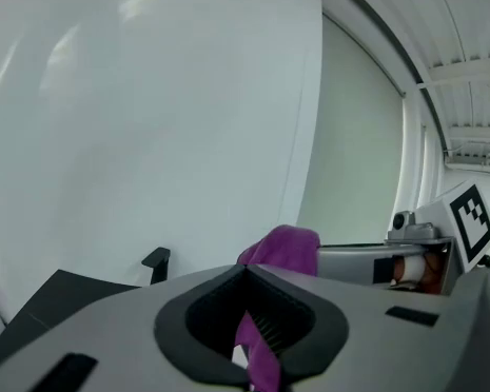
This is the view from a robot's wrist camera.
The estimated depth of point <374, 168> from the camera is 1139 millimetres.
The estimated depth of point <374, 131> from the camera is 1078 millimetres.
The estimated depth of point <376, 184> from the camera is 1188 millimetres.
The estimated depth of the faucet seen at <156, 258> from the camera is 388 millimetres.
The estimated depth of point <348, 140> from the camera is 950 millimetres.
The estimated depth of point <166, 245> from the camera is 475 millimetres.
